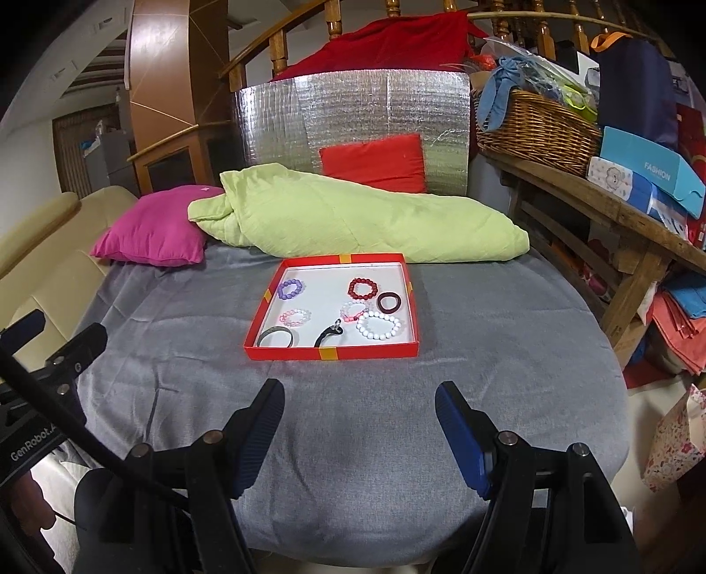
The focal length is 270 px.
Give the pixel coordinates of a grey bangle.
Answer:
(276, 337)

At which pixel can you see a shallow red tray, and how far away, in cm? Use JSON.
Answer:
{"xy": [331, 352], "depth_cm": 38.5}

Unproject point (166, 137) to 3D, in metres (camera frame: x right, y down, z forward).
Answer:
(-0.785, -0.711, 0.731)

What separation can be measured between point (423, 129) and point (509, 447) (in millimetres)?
1164

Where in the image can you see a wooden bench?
[617, 212]

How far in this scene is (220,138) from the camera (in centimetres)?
89.2

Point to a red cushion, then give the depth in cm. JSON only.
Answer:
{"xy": [374, 161], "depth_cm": 95.3}

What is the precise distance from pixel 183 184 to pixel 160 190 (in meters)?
0.147

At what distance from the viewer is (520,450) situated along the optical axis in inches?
2.55

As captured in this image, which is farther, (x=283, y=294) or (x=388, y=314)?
(x=283, y=294)

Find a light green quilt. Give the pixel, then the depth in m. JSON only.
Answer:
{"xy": [353, 217], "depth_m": 0.580}

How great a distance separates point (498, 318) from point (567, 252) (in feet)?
2.680

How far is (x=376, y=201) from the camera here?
0.592 m

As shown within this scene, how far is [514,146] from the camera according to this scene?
588 millimetres

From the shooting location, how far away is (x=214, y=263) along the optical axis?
68.9 cm

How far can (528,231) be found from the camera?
993mm

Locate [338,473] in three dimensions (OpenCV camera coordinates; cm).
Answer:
(-2.2, 18.5, 26.9)

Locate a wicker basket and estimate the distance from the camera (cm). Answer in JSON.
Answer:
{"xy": [533, 128], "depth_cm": 50.8}

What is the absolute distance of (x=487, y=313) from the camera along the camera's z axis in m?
0.455

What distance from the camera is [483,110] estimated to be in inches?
20.90

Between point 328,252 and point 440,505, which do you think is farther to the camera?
point 328,252

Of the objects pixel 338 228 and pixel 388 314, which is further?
pixel 338 228

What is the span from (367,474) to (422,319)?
10.64 inches
